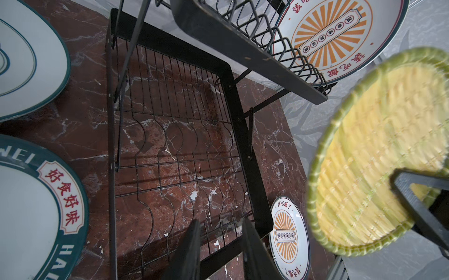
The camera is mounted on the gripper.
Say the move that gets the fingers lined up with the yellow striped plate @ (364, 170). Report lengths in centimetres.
Right: 12.9 centimetres, then up: 0.0 centimetres
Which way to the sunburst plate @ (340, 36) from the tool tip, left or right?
Right
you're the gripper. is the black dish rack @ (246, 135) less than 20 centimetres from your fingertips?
No
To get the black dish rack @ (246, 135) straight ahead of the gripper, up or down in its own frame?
Down
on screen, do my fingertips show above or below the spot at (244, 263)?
Above
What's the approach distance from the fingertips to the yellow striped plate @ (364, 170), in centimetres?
5.3 centimetres
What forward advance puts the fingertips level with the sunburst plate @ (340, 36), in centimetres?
22.6 centimetres
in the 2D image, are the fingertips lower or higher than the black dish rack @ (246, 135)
Lower
